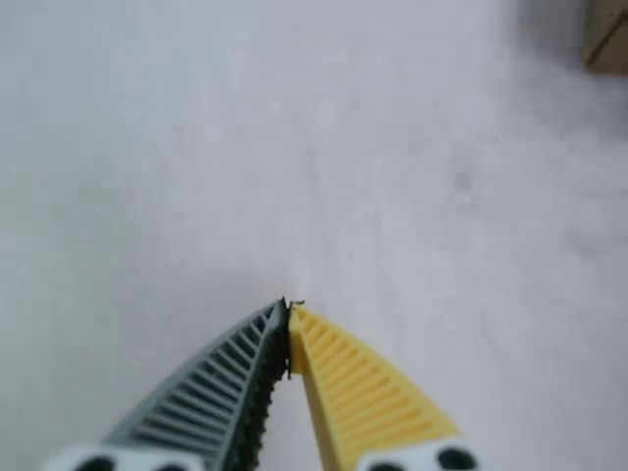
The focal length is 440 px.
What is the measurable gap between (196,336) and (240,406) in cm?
9.5

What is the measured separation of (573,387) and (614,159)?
9.0cm

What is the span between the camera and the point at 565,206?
0.568 feet

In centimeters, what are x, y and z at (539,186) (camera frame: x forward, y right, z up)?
(17.6, 8.9, 1.9)

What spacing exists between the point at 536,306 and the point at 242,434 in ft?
0.415

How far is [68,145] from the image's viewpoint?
20.7 cm

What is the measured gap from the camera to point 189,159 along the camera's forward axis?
0.198 meters

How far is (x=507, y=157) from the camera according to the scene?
0.180m

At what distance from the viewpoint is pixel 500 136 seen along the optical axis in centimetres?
18.2

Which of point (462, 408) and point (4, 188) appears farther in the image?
point (4, 188)

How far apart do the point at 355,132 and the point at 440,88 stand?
0.134ft

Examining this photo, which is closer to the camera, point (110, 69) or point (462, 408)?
point (462, 408)

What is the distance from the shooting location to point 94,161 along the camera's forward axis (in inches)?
8.00

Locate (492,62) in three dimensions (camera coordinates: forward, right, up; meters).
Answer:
(0.190, 0.076, 0.074)

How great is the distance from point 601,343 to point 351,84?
142 mm

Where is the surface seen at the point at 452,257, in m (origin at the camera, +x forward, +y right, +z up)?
(0.174, 0.054, -0.008)

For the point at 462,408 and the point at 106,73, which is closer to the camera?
the point at 462,408

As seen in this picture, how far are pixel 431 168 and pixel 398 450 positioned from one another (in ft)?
0.420

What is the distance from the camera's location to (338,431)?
86 mm

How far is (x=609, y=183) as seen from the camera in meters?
0.173

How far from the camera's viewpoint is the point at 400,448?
0.080m
